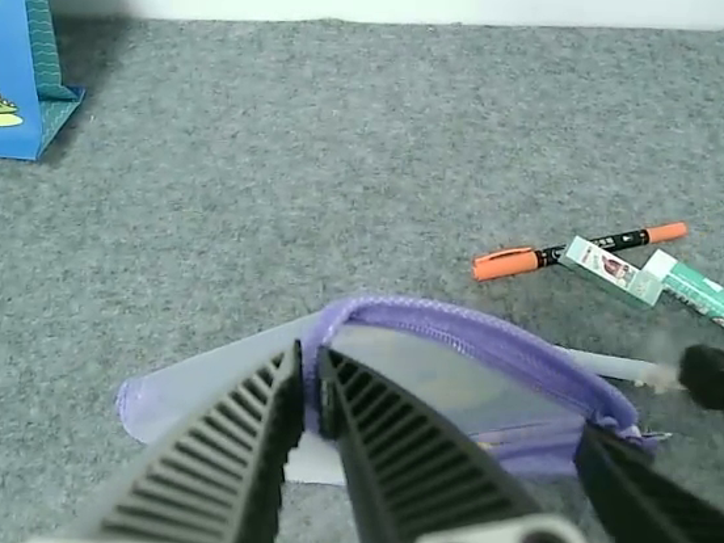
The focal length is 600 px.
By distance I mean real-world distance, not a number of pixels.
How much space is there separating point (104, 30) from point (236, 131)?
10.8 cm

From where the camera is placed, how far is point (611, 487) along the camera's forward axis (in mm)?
121

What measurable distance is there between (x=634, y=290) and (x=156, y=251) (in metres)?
0.25

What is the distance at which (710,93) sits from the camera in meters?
0.36

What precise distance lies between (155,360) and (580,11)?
0.32 metres

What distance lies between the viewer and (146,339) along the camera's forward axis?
0.975 feet

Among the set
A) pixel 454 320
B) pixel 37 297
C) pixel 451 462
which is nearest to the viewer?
pixel 451 462

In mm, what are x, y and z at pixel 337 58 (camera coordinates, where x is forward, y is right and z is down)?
(354, -14, -127)

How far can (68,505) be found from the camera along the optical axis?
0.27 metres

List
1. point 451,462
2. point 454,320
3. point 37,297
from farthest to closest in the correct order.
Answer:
point 37,297
point 454,320
point 451,462

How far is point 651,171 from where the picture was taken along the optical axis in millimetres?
347

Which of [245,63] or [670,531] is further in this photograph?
[245,63]

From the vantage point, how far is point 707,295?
0.981 ft

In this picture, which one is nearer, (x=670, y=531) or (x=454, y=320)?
(x=670, y=531)

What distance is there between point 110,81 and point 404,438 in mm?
317

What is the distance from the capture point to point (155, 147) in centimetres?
33.1

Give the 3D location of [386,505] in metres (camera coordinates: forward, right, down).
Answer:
(0.086, 0.003, 0.033)

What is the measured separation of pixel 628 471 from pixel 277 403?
6.9cm

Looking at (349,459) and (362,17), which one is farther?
(362,17)

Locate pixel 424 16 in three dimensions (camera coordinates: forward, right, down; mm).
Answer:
(362, 38, -155)

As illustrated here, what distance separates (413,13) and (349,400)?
307 mm

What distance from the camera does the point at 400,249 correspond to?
0.32 m

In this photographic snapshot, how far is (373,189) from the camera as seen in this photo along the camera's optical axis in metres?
0.33
